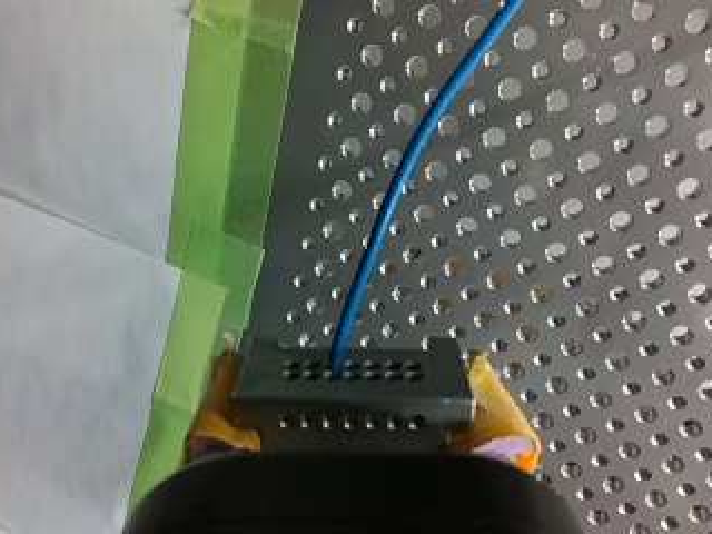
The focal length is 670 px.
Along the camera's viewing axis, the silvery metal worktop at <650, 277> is 29.0 cm out.
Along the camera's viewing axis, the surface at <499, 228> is 29.8 cm out.
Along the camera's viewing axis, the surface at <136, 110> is 32.7 cm out.
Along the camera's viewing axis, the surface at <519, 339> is 31.0 cm out.
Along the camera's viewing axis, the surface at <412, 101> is 29.2 cm out.
